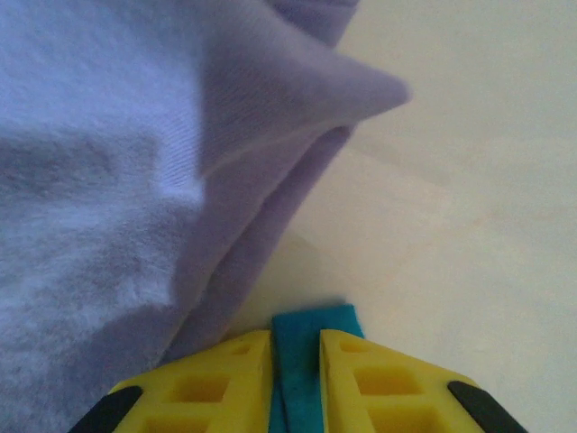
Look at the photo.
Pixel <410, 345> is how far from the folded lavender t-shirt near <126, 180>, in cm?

~9.1 cm

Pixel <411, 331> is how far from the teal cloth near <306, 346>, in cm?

~3.5 cm

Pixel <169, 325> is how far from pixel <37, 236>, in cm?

~2.9 cm

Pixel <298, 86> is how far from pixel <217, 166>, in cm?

~2.0 cm

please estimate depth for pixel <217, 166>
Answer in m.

~0.063 m

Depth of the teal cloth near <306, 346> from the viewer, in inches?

~3.5 in

